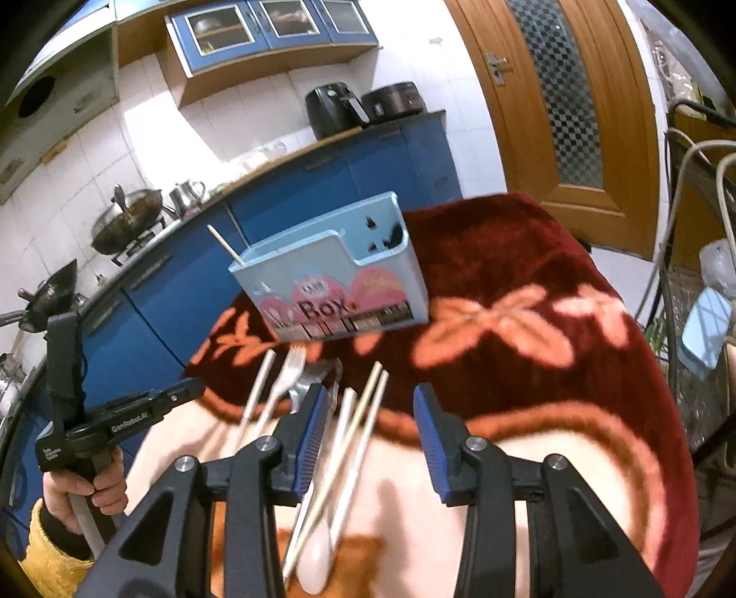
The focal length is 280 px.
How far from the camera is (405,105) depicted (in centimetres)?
111.3

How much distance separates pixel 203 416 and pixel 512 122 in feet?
5.203

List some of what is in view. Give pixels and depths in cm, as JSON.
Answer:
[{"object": "white spoon", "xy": [322, 543], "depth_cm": 14.1}]

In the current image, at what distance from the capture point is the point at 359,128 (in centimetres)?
90.4

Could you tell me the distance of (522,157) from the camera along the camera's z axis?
1102 millimetres

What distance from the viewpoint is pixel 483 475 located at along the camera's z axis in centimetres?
6.6

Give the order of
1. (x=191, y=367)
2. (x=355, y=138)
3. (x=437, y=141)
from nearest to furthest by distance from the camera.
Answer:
(x=191, y=367) < (x=355, y=138) < (x=437, y=141)

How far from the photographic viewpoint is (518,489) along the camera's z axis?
0.211 ft

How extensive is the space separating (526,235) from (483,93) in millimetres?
1260

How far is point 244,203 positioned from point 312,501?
801 millimetres

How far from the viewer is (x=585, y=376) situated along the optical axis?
0.526 ft

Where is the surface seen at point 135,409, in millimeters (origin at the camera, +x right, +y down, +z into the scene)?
(-164, 63, 141)

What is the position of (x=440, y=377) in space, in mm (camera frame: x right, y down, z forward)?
(57, 46, 217)

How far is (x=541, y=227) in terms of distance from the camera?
0.313 m

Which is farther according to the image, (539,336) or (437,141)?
(437,141)

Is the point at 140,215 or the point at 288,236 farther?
the point at 140,215

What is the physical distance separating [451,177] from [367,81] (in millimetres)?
837

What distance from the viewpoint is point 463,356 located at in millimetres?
224
